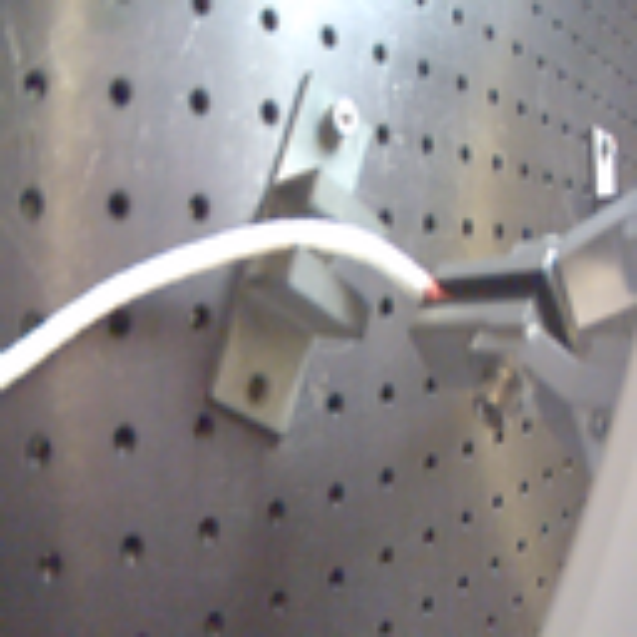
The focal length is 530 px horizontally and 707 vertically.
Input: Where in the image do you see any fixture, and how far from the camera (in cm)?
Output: [286, 335], 16 centimeters
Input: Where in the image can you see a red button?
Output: No red button in view, so I can't say.
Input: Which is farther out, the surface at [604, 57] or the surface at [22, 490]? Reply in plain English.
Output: Seen from the camera, of the surface at [604, 57] and the surface at [22, 490] the further one is the surface at [604, 57].
